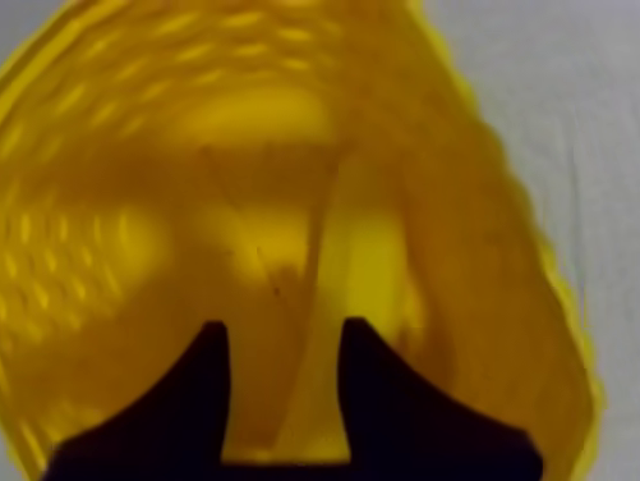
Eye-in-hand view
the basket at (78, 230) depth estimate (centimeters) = 20.8
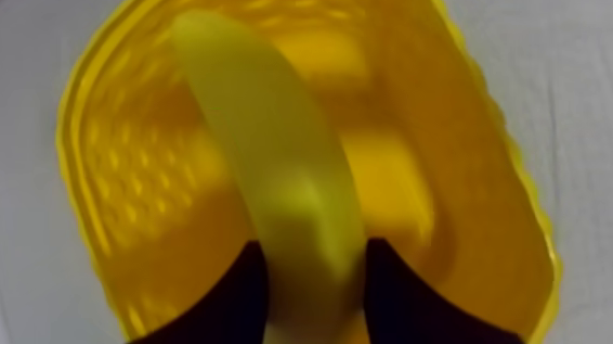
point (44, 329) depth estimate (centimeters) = 32.3
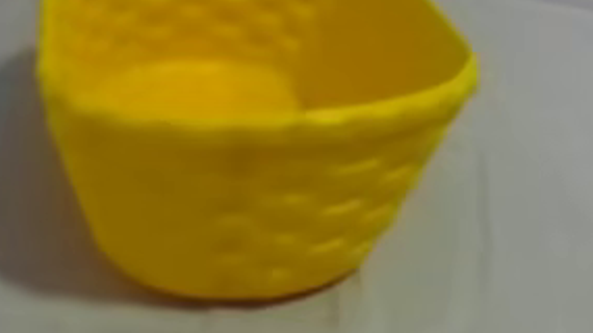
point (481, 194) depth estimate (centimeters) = 47.3
